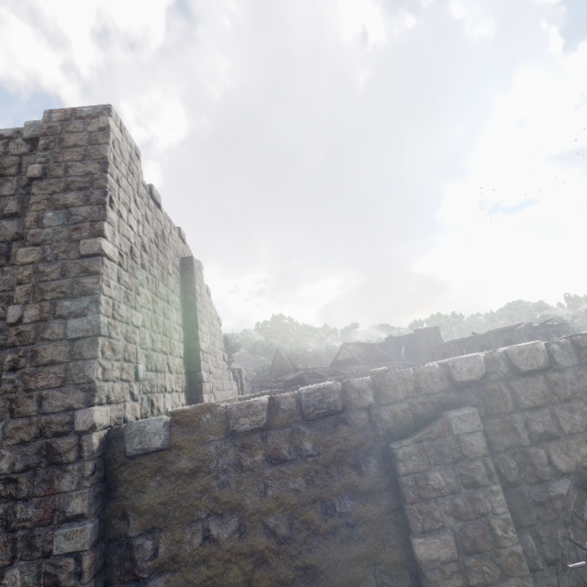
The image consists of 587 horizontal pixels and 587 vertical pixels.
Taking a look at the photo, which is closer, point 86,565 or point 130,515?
point 86,565

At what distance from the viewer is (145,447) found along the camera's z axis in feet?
13.7

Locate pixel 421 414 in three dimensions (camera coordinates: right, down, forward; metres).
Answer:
(1.95, 1.84, 4.47)

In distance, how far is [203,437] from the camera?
4.27 m

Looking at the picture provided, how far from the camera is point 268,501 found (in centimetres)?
405

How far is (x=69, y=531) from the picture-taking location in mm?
3600

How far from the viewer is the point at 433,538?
12.1ft

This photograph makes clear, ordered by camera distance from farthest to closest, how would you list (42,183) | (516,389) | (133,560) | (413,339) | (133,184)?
(413,339), (133,184), (42,183), (516,389), (133,560)

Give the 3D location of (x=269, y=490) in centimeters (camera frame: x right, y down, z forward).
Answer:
(-34, 275, 411)

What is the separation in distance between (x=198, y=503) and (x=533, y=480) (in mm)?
4762

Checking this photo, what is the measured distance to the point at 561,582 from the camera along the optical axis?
12.7 ft

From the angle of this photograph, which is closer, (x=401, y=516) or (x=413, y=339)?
(x=401, y=516)

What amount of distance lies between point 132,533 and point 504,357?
19.8 ft

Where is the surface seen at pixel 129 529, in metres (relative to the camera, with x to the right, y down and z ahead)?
(-2.19, 3.16, 3.92)

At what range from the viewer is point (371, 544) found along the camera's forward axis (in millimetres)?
3934

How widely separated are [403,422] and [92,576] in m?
4.43

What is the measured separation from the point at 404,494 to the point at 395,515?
0.43 metres

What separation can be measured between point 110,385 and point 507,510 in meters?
5.82

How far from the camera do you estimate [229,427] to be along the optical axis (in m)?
4.27

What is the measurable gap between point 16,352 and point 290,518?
15.0 feet

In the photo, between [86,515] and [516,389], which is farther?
[516,389]

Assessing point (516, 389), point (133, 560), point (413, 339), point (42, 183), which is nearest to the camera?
point (133, 560)

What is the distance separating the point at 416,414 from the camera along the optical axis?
4469mm
